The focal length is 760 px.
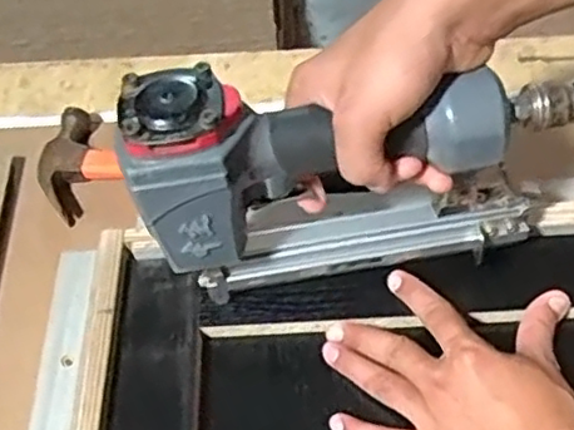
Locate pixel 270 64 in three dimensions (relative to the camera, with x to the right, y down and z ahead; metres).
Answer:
(-0.015, -0.133, 0.681)

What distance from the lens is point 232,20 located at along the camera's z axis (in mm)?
1157

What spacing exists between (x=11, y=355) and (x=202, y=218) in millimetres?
218

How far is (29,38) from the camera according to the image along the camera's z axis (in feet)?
3.961

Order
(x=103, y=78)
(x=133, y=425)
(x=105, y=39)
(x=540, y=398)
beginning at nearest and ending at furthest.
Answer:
(x=540, y=398)
(x=133, y=425)
(x=103, y=78)
(x=105, y=39)

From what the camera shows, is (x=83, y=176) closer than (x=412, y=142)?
No

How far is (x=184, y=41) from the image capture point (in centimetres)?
117.6

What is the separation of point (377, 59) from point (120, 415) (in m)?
0.263

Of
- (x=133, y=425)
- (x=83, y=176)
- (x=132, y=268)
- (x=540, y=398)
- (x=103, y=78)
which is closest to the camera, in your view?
(x=540, y=398)

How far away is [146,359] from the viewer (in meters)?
0.484

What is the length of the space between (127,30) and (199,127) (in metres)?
0.885

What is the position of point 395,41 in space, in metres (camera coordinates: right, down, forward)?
(0.050, -0.080, 0.354)

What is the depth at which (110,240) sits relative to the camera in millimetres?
527

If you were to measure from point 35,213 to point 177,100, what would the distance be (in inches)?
10.34

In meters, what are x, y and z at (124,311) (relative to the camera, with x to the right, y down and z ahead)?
(-0.107, 0.064, 0.505)

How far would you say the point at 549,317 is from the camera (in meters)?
0.466

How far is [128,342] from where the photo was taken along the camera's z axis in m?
0.489

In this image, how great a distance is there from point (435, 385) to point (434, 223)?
0.098 metres

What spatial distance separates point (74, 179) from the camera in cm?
61.2

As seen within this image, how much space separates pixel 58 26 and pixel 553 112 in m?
0.938

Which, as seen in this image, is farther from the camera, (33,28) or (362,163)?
(33,28)

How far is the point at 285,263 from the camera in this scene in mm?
469

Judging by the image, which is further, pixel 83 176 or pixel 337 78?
pixel 83 176
